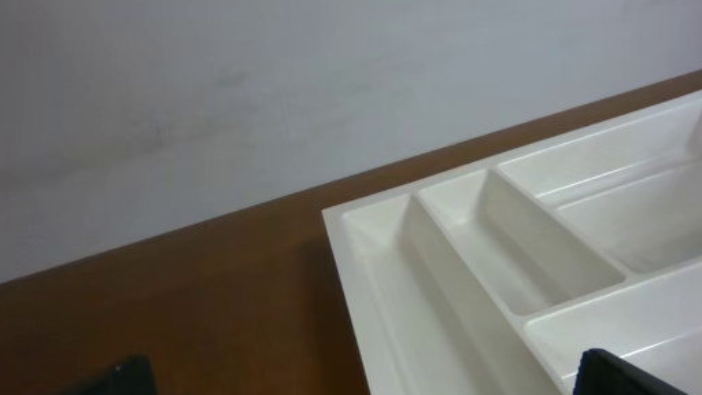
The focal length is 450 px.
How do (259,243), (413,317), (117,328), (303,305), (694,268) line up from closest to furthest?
1. (694,268)
2. (413,317)
3. (303,305)
4. (117,328)
5. (259,243)

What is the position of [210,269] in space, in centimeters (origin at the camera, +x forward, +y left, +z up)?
(50.1, 15.7, -8.1)

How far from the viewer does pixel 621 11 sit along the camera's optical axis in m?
0.603

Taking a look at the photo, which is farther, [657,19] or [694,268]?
[657,19]

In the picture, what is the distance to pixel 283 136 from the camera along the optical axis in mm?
591

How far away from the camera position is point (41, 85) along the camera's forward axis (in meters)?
0.522

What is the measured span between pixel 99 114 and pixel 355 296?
41.7 cm

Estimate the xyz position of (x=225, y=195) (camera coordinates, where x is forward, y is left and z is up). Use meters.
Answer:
(0.609, 0.169, 0.002)

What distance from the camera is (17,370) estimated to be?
0.425 metres

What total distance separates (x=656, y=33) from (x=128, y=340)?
2.535 ft

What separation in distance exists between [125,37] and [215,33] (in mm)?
99

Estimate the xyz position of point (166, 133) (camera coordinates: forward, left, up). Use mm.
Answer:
(565, 228, 79)

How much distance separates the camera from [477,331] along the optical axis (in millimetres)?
301

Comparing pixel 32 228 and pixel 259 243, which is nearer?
pixel 259 243

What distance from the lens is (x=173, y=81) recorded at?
54.4cm

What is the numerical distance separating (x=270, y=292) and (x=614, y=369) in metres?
0.379

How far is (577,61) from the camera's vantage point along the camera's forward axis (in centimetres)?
62.1

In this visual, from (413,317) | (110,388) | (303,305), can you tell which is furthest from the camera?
(303,305)

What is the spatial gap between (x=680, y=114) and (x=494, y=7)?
25.6cm

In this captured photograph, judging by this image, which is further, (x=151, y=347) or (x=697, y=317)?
(x=151, y=347)

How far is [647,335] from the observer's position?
0.272 m

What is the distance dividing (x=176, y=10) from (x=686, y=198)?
547mm

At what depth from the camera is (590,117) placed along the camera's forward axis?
0.604m
